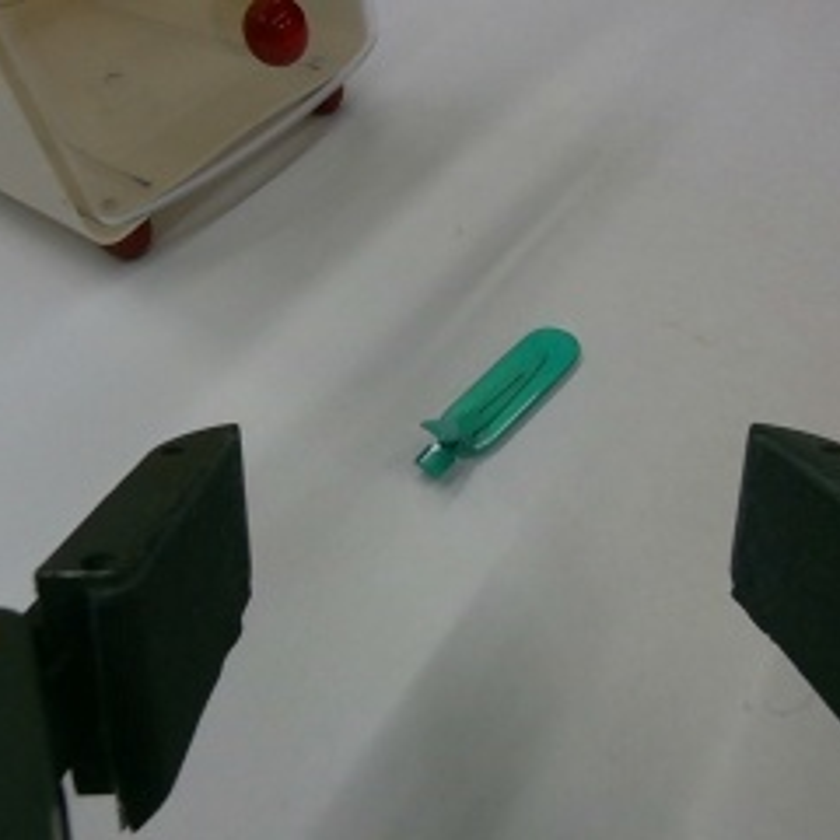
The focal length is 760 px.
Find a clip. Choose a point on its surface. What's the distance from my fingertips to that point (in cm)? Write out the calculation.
Where the fingertips would meet: pixel (495, 470), depth ≈ 11.4 cm
Clip: pixel (498, 400), depth ≈ 19.1 cm
Ahead = object depth - fingertip depth = 19.1 - 11.4 = 7.7 cm
Right of the fingertips ≈ 0.7 cm
Down from the fingertips ≈ -1.2 cm
Straight-line distance = √(ahead² + right² + down²) = √(7.7² + 0.7² + (-1.2)²) = 7.8 cm
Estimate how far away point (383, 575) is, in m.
0.17
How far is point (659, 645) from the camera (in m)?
0.16
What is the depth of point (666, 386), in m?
0.20
